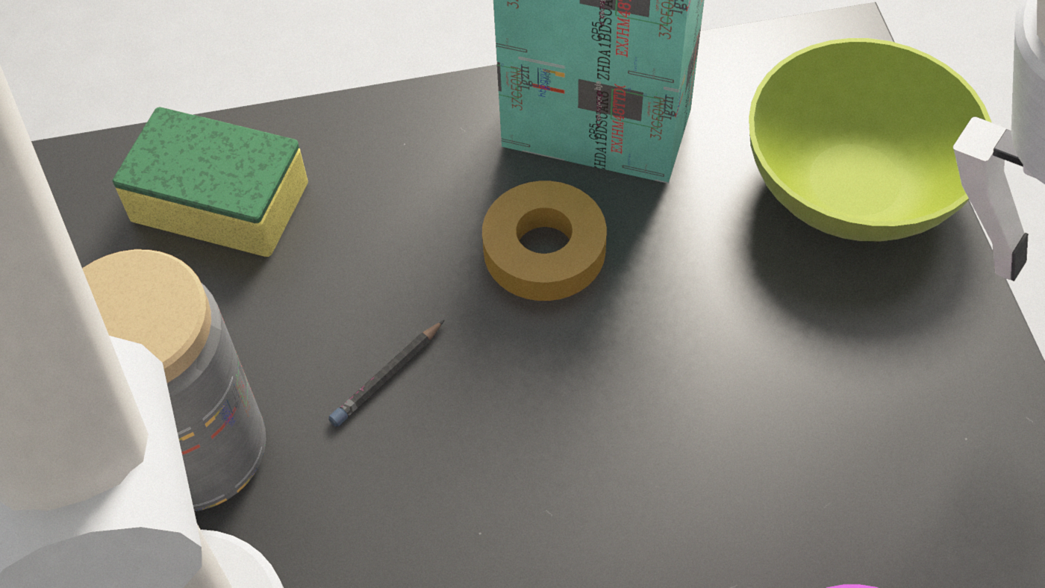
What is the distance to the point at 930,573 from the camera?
0.68 meters

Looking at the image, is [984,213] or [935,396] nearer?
[984,213]

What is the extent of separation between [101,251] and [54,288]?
0.43m

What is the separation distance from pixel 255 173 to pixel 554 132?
17.5 cm

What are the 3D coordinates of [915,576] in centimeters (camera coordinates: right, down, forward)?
(19.5, 14.0, 67.5)

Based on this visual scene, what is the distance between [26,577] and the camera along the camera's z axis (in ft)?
1.52

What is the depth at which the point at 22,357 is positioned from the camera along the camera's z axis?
38.6 cm

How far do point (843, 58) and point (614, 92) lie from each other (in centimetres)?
15.1

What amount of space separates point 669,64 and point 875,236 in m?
0.15

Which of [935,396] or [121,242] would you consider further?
[121,242]

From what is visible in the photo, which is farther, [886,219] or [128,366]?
[886,219]

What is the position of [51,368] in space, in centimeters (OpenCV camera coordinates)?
(-13.8, 2.2, 39.9)

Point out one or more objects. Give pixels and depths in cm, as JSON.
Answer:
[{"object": "bowl", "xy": [863, 137], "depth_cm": 82.0}]

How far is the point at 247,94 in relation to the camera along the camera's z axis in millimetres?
1904

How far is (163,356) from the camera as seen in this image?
1.946 feet

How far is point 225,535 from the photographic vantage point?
2.170 ft

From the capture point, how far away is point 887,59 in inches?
31.69

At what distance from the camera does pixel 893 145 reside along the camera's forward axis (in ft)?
2.67
